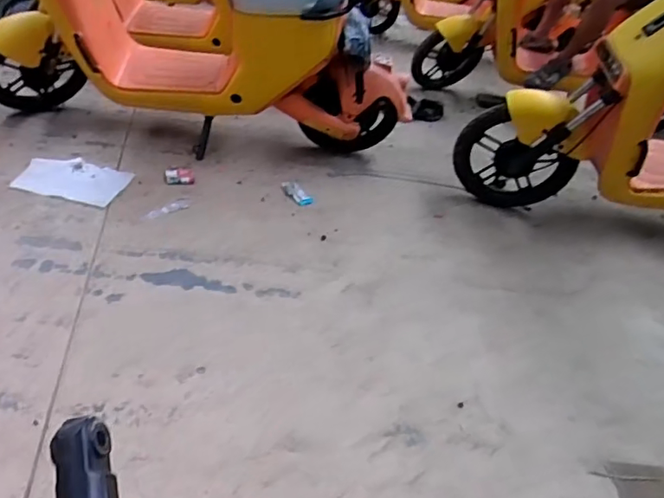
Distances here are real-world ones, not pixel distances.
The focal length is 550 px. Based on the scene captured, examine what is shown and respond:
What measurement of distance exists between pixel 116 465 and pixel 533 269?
1.250 meters

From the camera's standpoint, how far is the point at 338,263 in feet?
5.076

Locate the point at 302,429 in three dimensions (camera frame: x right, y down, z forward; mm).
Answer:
(-62, 357, 1093)

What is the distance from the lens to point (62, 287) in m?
1.258

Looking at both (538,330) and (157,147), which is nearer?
(538,330)

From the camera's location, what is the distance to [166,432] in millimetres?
1030

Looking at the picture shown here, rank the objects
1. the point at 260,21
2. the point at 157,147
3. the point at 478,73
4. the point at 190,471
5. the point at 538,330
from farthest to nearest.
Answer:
the point at 478,73 → the point at 157,147 → the point at 260,21 → the point at 538,330 → the point at 190,471

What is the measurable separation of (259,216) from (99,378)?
0.726m

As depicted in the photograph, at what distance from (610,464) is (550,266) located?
0.620 m

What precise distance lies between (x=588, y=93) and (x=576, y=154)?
0.169m

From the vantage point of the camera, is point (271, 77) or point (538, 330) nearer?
point (538, 330)

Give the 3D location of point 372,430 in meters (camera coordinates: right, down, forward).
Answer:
(0.078, 0.366, 1.132)

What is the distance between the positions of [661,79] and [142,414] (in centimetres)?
137.2

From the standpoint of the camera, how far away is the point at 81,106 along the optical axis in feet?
6.643

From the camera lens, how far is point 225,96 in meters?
1.797

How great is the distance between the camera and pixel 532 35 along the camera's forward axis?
241.4 cm

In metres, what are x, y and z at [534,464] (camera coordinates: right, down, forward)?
(0.401, 0.433, 1.163)

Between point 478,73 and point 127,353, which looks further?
point 478,73

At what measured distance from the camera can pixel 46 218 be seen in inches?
57.26

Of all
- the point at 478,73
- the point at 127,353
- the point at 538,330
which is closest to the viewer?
the point at 127,353

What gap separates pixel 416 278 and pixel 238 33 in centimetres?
89.0

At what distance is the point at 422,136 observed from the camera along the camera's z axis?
2.378 m

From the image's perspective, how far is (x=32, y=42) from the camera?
5.482ft
